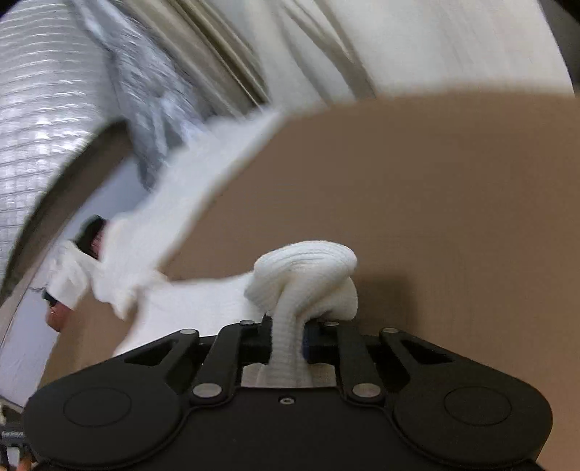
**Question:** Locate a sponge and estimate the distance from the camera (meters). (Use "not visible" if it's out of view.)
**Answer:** not visible

**Question:** Locate the table and estimate the distance from the camera (meters). (Use "not visible" if it's out of view.)
**Answer:** <435, 217>, 0.17 meters

